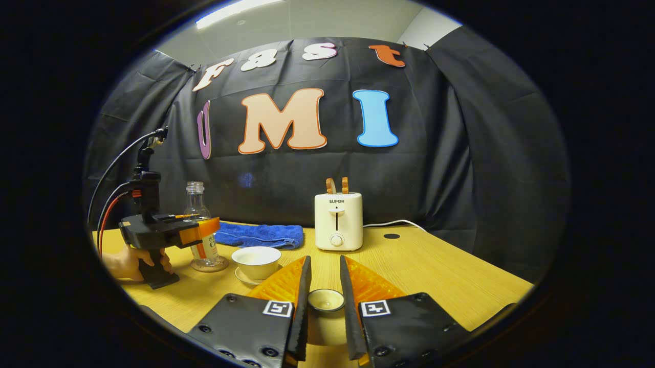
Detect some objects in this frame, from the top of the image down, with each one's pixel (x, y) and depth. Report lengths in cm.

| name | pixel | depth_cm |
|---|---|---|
| beige letter | [301, 110] | 60.6 |
| blue letter | [377, 133] | 59.6 |
| purple letter | [204, 136] | 60.5 |
| white toaster | [339, 223] | 39.8 |
| blue towel | [288, 237] | 44.7 |
| clear glass bottle | [205, 254] | 23.7 |
| white bowl | [257, 262] | 25.2 |

